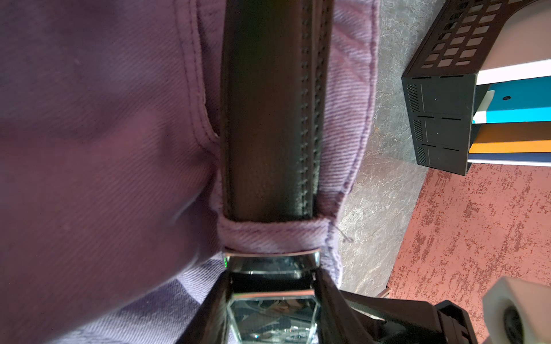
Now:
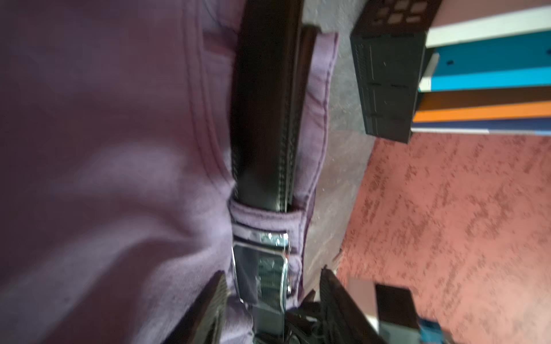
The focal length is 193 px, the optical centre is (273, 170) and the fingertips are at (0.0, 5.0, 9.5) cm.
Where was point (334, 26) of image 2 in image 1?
[387, 70]
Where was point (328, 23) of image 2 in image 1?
[382, 68]
